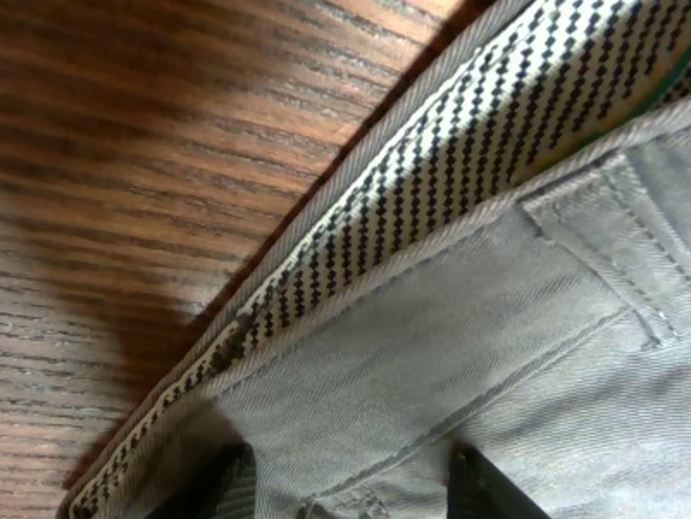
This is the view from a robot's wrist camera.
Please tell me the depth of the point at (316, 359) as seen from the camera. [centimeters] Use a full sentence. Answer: The depth at the point at (316, 359) is 8.5 cm.
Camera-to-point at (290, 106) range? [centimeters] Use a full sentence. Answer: Looking through the camera, the point at (290, 106) is about 6.5 cm away.
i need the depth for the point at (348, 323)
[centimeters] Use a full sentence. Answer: The point at (348, 323) has a depth from the camera of 8.3 cm.
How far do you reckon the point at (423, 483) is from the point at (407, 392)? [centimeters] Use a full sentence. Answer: In the real scene, the point at (423, 483) and the point at (407, 392) are separated by 2.5 cm, point to point.
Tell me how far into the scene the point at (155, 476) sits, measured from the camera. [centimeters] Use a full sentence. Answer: The estimated depth of the point at (155, 476) from the camera is 9.2 cm.
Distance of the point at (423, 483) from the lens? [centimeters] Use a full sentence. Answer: The range from the camera to the point at (423, 483) is 10.8 cm.
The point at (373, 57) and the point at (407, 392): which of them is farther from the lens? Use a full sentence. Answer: Given the point at (373, 57) and the point at (407, 392), the farther one from the lens is the point at (407, 392).
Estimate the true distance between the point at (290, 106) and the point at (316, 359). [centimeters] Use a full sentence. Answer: distance from the point at (290, 106) to the point at (316, 359) is roughly 3.9 cm
